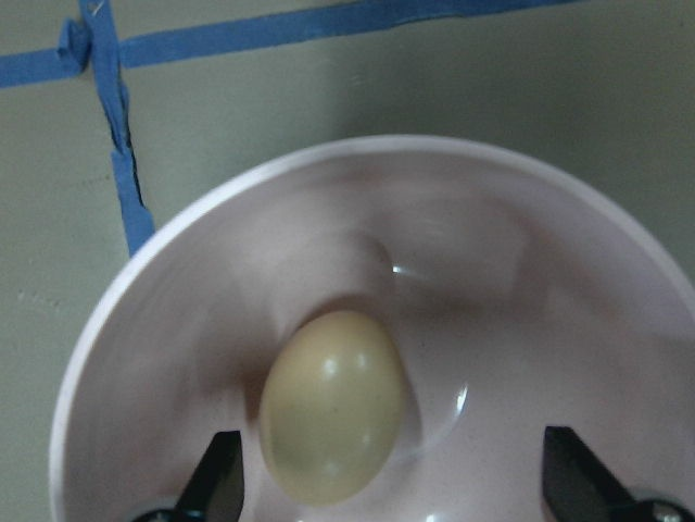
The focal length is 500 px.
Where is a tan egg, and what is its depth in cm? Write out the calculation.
Location: (331, 402)
Edge pixels: (264, 389), (400, 428)
Size in the image = sqrt((400 - 264)^2 + (428 - 389)^2) = 141 px
Real size ≈ 4.3 cm
Depth = focal length * real size / size in the image = 500 * 4.3 / 141 = 15.2 cm
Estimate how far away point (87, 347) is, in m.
0.101
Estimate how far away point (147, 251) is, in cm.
10.0
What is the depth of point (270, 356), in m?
0.166
